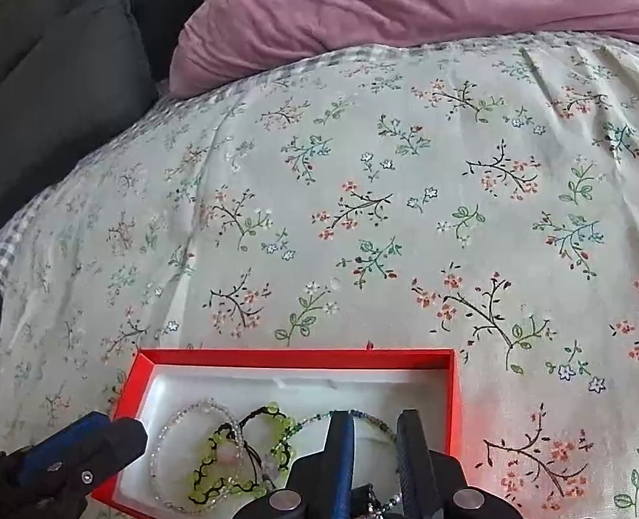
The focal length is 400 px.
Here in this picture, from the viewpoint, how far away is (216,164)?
14.61 inches

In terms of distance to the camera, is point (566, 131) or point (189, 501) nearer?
point (189, 501)

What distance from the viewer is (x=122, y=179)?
1.513 feet

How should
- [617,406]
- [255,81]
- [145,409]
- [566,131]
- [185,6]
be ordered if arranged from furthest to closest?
[185,6] → [255,81] → [566,131] → [145,409] → [617,406]

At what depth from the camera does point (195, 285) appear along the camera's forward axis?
0.310m

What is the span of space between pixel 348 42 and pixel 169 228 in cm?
33.4

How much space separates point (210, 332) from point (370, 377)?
14.7 cm

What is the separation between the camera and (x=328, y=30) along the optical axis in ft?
1.593

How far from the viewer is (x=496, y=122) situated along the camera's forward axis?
283 mm

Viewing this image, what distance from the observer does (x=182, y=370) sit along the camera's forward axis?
0.214m

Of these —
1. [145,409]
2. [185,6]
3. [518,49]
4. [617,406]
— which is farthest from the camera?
[185,6]

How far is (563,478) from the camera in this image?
136 mm

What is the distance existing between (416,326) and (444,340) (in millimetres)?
18

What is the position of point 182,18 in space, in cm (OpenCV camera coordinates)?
(-30.9, -52.7, 72.3)

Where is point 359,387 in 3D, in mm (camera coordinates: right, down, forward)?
(17, 57, 172)

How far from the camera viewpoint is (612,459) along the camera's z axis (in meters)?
0.130

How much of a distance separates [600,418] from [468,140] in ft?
0.723

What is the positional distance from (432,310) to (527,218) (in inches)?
3.64

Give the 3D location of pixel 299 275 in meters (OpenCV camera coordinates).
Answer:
(-0.013, 0.011, 0.274)

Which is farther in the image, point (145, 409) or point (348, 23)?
point (348, 23)

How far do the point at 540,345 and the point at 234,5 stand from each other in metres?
0.584

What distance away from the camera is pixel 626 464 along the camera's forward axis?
0.409 ft

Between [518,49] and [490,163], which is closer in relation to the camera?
[490,163]
